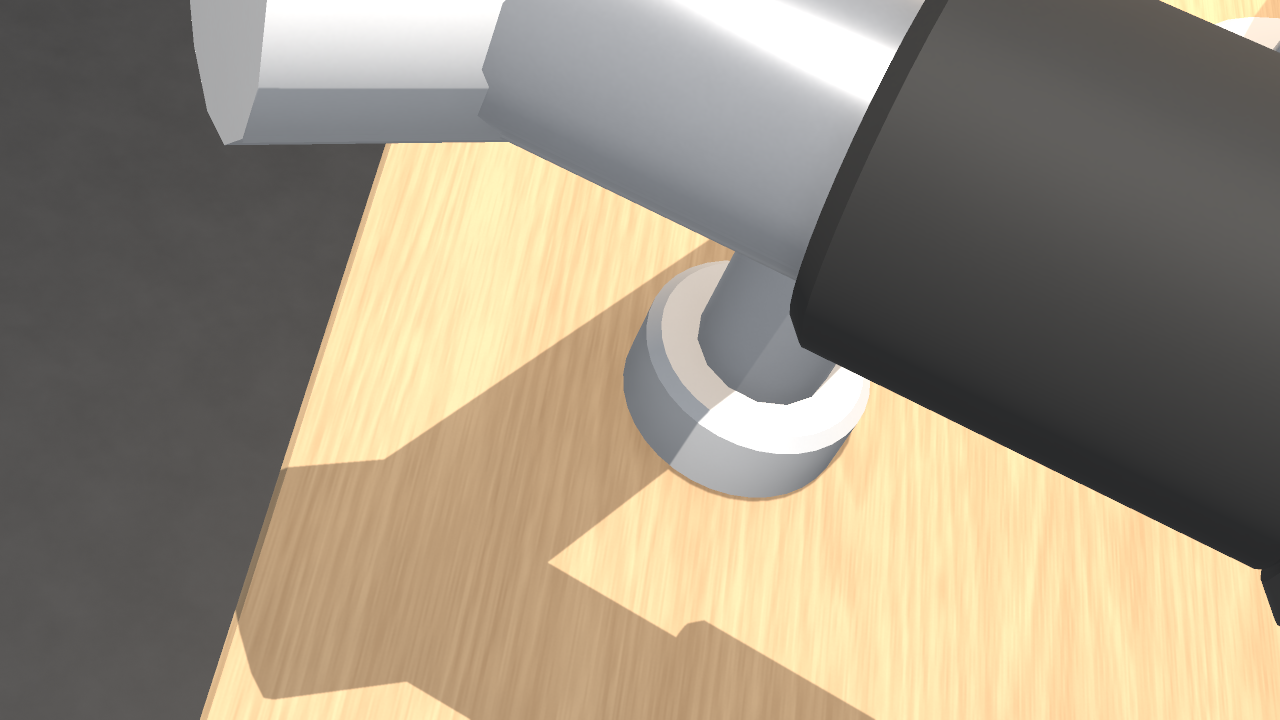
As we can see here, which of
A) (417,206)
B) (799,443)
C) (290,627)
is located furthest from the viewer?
(417,206)

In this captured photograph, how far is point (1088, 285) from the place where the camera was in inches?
8.40

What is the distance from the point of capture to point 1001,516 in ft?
2.059

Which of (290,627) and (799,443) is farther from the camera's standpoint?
(799,443)

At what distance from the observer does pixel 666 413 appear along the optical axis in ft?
1.905

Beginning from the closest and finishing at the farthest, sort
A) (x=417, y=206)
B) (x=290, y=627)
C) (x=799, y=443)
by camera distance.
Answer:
(x=290, y=627) < (x=799, y=443) < (x=417, y=206)

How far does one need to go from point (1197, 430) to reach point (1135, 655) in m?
0.417

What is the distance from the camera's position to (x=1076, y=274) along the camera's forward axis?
214 millimetres

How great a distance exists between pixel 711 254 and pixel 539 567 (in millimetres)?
157

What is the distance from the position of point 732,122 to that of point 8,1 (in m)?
1.734

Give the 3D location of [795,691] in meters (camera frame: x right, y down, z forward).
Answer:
(0.049, 0.104, 0.560)

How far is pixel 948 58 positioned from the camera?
0.712ft

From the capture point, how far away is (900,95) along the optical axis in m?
0.217

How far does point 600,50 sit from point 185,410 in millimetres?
1410

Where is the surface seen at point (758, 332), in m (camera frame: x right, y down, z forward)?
(0.037, -0.009, 0.557)

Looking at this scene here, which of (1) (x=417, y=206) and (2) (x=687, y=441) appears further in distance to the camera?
(1) (x=417, y=206)

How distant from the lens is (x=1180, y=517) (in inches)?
9.03

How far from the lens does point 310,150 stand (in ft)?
5.920

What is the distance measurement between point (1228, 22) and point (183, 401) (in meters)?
1.058

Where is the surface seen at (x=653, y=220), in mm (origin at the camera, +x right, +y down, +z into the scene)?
(5, -52, 662)

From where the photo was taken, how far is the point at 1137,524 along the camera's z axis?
644 mm

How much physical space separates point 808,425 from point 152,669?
989 mm
